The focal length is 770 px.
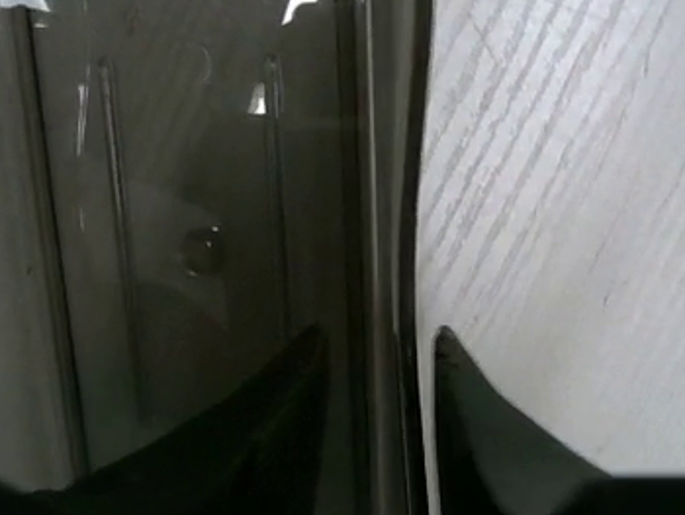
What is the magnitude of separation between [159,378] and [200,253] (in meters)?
0.030

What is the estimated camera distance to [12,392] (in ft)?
0.557

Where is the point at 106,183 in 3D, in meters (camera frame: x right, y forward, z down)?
(-0.047, 0.159, -0.015)

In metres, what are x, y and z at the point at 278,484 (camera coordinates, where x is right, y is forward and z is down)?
(-0.008, 0.100, 0.029)

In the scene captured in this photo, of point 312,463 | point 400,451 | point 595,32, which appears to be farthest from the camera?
point 400,451

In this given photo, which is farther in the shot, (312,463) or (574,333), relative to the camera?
(574,333)

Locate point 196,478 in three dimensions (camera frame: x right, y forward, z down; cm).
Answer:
(-1.5, 7.9, 2.2)

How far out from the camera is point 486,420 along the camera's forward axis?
0.096 m

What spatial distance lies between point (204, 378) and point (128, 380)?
1.6 cm

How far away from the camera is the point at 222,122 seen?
156mm

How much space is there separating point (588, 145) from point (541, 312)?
38 mm

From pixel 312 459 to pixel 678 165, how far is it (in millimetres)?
99

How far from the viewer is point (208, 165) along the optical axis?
15.9 cm

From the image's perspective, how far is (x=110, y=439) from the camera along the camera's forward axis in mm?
173

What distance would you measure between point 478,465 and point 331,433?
0.313 feet

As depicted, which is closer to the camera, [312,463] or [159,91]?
[312,463]

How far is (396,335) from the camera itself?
16.8 centimetres

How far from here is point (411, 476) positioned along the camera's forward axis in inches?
6.77

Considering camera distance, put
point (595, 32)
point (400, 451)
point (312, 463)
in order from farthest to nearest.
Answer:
point (400, 451)
point (595, 32)
point (312, 463)

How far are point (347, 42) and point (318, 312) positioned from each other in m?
0.057

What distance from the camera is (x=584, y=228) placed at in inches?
6.41

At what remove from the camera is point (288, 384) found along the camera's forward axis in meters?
0.113

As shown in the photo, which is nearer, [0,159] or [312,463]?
[312,463]
